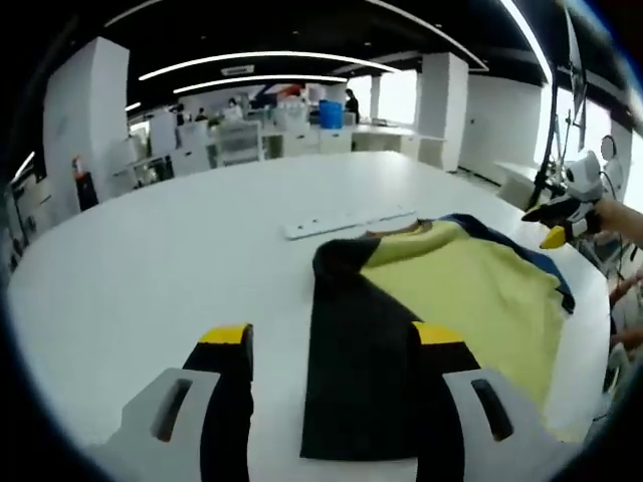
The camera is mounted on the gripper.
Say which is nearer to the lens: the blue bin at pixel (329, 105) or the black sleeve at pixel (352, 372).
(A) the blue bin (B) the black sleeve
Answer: (B)
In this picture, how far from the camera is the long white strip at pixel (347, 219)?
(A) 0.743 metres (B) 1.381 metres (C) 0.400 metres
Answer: (C)
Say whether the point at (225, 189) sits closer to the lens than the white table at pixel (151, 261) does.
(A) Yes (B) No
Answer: (B)
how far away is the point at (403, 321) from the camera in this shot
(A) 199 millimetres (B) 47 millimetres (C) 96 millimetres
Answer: (A)
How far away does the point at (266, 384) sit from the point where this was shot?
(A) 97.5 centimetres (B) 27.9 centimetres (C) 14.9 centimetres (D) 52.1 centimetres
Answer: (C)
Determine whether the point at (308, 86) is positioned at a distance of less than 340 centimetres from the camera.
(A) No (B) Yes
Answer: (A)
